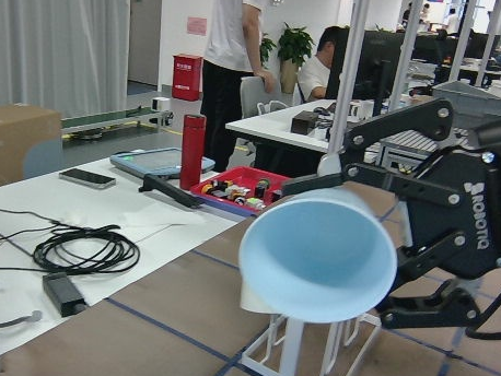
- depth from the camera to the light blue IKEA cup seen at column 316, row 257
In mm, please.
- 321 mm
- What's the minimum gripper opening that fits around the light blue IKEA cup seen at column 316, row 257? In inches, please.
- 3.6 in
